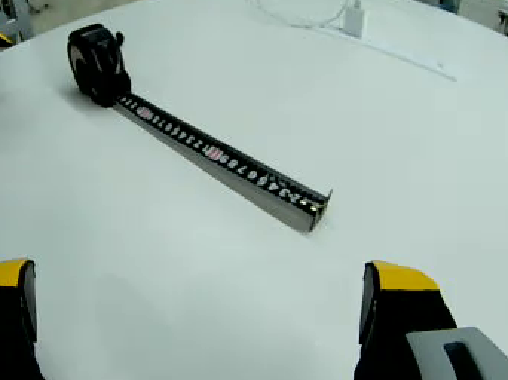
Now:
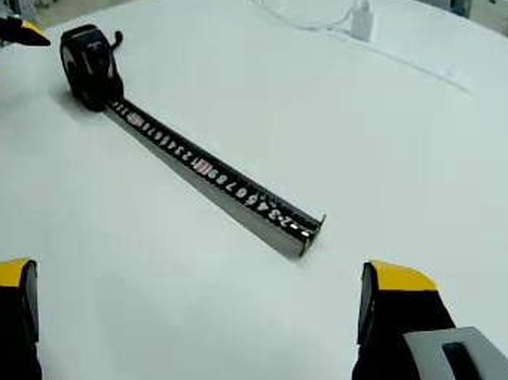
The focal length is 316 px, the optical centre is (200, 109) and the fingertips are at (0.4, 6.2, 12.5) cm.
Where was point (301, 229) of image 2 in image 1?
[310, 205]
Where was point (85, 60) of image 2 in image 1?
[94, 57]
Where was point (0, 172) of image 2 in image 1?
[8, 169]
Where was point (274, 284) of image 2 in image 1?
[279, 265]
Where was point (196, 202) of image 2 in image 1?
[206, 188]
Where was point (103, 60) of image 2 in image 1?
[112, 57]
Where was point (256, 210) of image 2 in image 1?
[267, 189]
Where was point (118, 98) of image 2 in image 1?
[126, 94]
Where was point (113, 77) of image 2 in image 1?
[121, 74]
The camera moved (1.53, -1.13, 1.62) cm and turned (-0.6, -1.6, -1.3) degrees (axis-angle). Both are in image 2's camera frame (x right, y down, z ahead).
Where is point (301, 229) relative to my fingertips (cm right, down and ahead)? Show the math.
Match in image 1: (310, 205)
Lens distortion: too large to triangulate
Depth by eye ≈ 18.4 cm
Right of the camera ≈ 6.4 cm
Down from the camera ≈ 7.7 cm
From the fingertips = (right, down, depth) - fingertips = (6.4, 7.7, 18.4) - (0.4, 6.2, 12.5) = (6.0, 1.5, 5.9) cm
Between the fingers? no
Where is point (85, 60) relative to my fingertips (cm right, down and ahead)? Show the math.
Match in image 1: (94, 57)
Lens distortion: small
Without the rotation = (94, 57) rotated by (0.6, 1.6, 1.3) degrees = (105, 52)
Shift in x = 105 - 85 = 20 px
Pixels from centre = 105 - 200 = -95 px
Depth = (focal length · move right - pixels from centre · move ahead) / shift = (316 · 1.53 - (-95) · 1.62) / 20 = (483.48 - (-153.9)) / 20 = 637.38 / 20 = 31.9 cm
Right of the camera ≈ -12.3 cm
Down from the camera ≈ -5.3 cm
From the fingertips = (right, down, depth) - fingertips = (-12.3, -5.3, 31.9) - (0.4, 6.2, 12.5) = (-12.7, -11.5, 19.4) cm
Between the fingers? no
